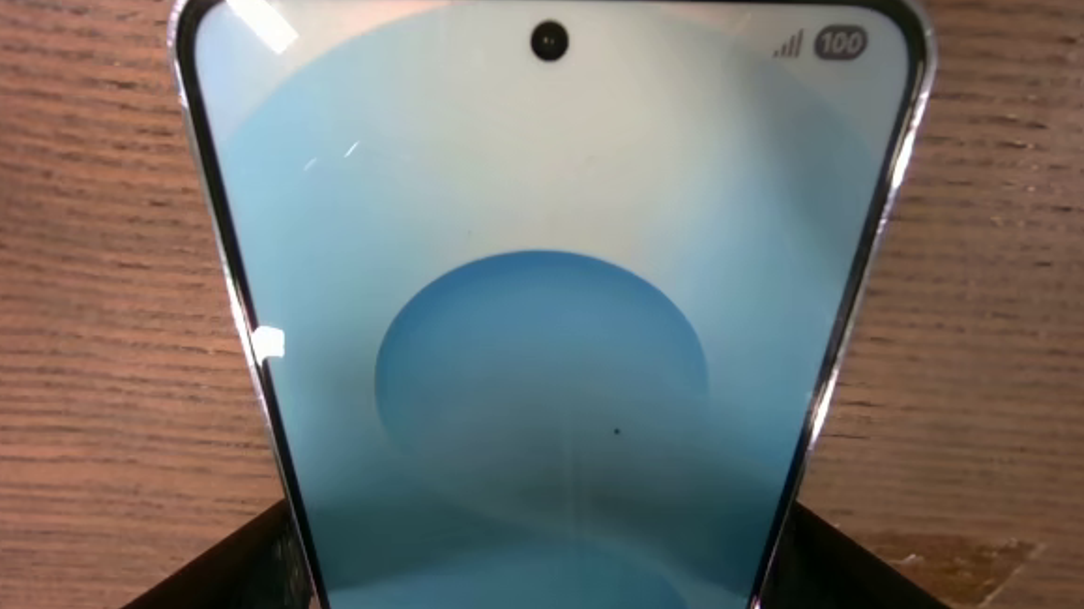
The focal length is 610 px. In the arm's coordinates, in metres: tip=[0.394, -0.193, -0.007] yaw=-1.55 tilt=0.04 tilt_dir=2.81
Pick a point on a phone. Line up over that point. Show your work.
Phone: pixel (555, 175)
Spot straight below the gripper: (535, 529)
Offset right in the picture ≈ 0.002 m
Offset up in the picture ≈ 0.058 m
Picture right, in the arm's axes = (cos(yaw), sin(yaw)) = (cos(-1.55), sin(-1.55)) = (0.021, -1.000)
Picture up, in the arm's axes = (-sin(yaw), cos(yaw)) = (1.000, 0.021)
Move = offset right * picture right + offset up * picture up = 0.002 * (0.021, -1.000) + 0.058 * (1.000, 0.021) = (0.058, -0.001) m
New position = tip + move = (0.394, -0.193) + (0.058, -0.001) = (0.452, -0.194) m
Distance to move = sqrt(0.058^2 + (-0.001)^2) = 0.058 m
Lined up already (within 0.02 m)? 0.058 >= 0.02, so no
